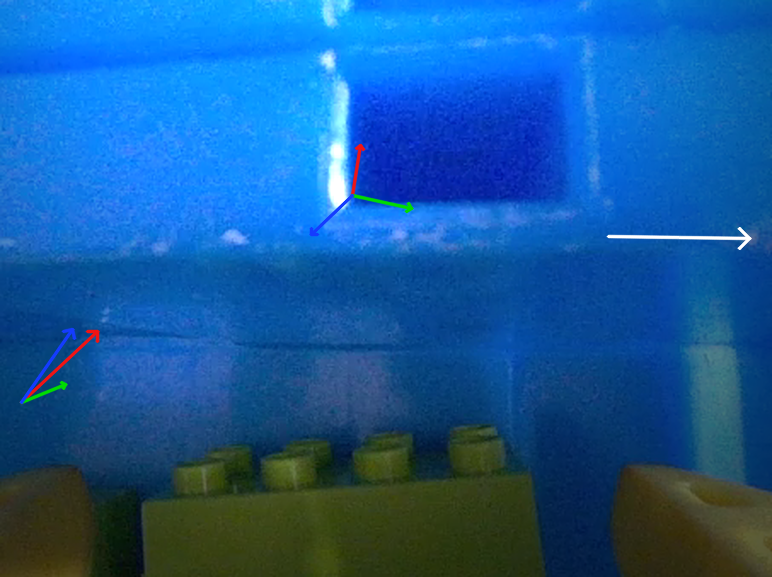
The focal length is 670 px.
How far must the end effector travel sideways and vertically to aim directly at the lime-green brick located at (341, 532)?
0.1 centimetres left, 1.2 centimetres down

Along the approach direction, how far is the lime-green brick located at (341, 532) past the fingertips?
about 0.6 centimetres

